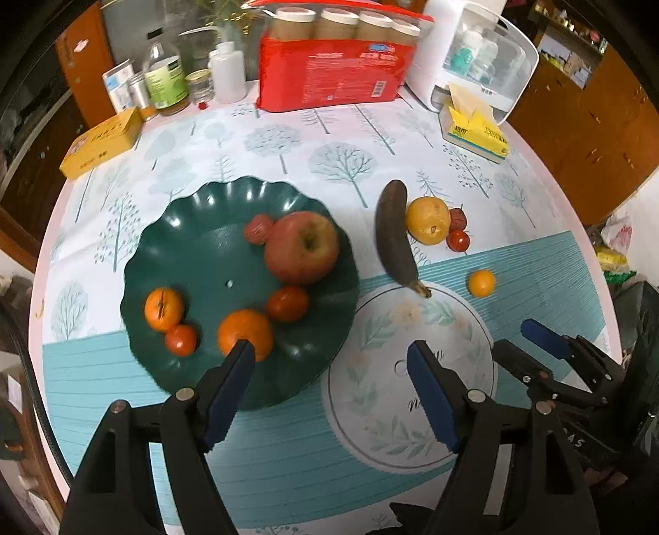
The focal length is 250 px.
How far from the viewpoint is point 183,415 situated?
0.205 feet

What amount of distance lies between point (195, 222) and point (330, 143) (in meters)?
0.23

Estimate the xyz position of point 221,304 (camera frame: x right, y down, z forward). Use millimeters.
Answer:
(-103, 24, 229)

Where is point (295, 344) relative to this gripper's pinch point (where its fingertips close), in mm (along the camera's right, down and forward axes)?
(-29, 23, 89)

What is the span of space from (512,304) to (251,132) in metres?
0.46

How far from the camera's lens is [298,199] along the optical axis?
0.26 metres

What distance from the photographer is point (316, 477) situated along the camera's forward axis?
182 mm

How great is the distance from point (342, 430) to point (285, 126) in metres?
0.41

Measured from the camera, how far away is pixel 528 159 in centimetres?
43.5

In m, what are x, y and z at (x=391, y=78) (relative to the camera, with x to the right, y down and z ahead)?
(0.119, -0.375, 0.353)

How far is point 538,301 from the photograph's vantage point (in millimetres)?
279

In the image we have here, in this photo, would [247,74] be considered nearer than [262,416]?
No

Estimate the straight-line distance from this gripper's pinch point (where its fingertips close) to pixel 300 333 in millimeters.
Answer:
98

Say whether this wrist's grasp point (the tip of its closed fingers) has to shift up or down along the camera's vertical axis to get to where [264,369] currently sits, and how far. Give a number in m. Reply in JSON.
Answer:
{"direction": "down", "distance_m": 0.043}

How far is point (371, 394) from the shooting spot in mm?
218

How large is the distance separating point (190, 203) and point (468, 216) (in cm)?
36.5

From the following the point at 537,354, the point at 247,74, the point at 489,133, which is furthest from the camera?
the point at 247,74

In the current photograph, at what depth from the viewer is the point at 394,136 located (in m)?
0.37

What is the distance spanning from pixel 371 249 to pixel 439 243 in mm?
92

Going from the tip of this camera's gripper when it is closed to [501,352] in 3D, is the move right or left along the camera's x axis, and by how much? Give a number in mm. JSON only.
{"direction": "right", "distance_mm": 126}

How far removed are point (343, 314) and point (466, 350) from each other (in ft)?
0.49

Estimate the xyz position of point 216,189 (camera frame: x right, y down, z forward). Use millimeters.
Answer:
(-128, -102, 257)

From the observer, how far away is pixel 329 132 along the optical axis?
1.151ft

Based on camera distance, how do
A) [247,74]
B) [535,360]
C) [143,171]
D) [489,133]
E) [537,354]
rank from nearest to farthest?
1. [535,360]
2. [537,354]
3. [143,171]
4. [489,133]
5. [247,74]

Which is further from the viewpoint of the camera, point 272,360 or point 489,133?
point 489,133

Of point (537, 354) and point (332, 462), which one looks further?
point (537, 354)

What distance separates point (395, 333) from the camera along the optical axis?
9.55 inches
